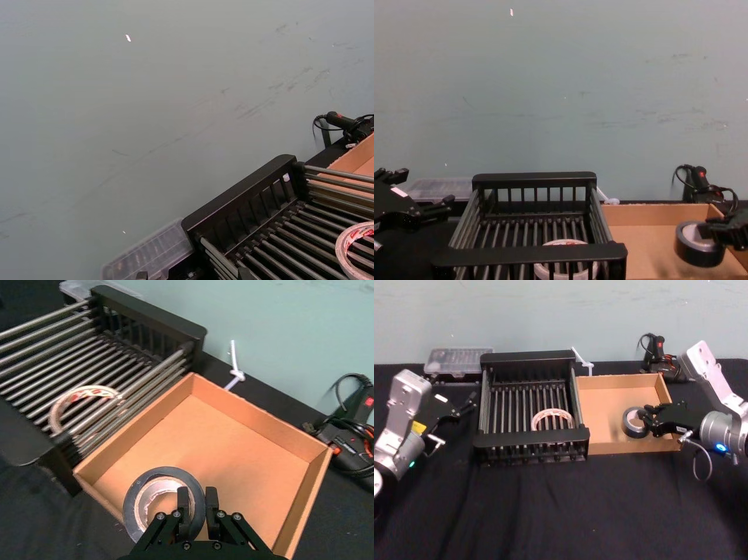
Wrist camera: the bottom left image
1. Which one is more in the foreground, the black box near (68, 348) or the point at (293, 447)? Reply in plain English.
The black box near (68, 348) and the point at (293, 447) differ in depth, and the closer of them is the point at (293, 447).
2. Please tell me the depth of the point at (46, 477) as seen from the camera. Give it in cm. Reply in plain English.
The point at (46, 477) is at a depth of 26 centimetres.
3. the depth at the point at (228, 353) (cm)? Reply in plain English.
The point at (228, 353) lies at roughly 41 centimetres from the camera.
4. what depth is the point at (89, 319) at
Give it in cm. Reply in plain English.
Measured from the camera, the point at (89, 319) is 40 centimetres away.
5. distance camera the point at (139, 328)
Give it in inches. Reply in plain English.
The point at (139, 328) appears at a camera distance of 14 inches.
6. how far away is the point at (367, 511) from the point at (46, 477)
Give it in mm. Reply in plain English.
From the point at (46, 477) to the point at (367, 511) it is 359 millimetres.
